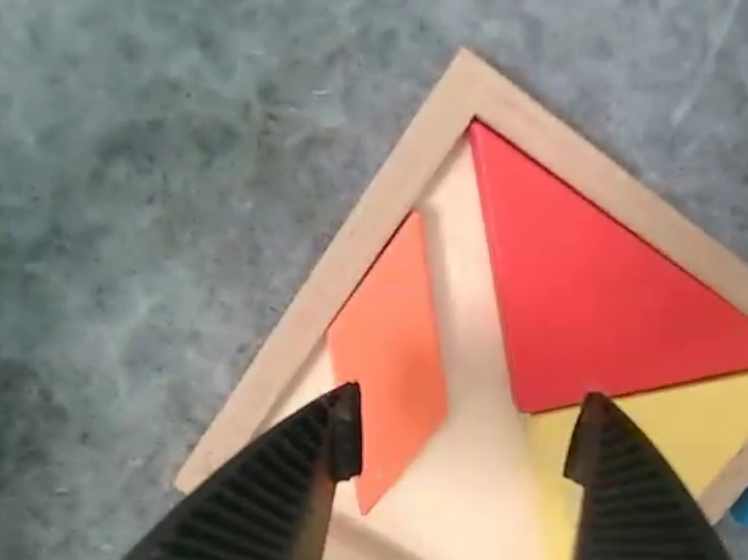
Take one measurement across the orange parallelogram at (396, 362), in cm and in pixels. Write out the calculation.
Real size ≈ 2.6 cm
Opposite edges: (332, 371), (440, 356)
Size in the image = √((440 − 332)² + (371 − 356)²) = 109 px
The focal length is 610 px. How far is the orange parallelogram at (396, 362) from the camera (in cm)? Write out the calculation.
Distance = focal length × real size ÷ size in the image = 610 × 2.6 ÷ 109 = 14.6 cm
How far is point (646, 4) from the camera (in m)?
0.138
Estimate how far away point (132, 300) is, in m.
0.149
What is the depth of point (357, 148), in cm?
14.3
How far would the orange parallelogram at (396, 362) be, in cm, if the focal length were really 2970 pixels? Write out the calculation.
Distance = focal length × real size ÷ size in the image = 2970 × 2.6 ÷ 109 = 70.8 cm
